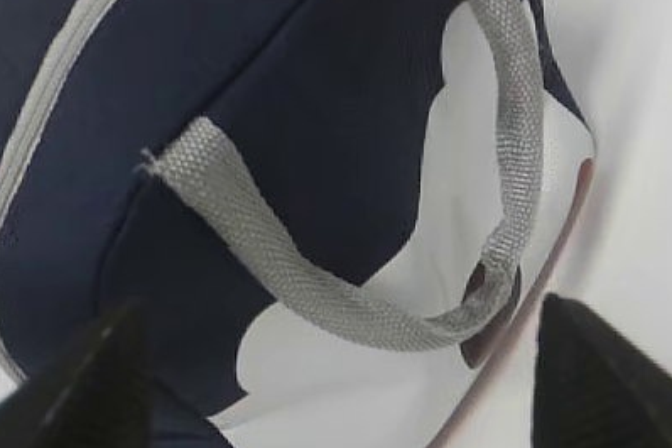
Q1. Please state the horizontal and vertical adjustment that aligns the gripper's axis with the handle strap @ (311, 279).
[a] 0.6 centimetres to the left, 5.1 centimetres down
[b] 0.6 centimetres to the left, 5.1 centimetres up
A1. a

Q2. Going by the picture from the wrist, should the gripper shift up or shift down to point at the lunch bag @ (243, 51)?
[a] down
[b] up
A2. b

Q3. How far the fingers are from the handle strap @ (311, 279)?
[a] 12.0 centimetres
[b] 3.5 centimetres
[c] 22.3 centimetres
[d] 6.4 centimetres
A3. a

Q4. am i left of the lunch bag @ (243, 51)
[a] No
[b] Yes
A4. a

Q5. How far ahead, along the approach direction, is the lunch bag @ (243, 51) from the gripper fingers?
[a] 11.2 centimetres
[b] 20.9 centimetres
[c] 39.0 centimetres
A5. a

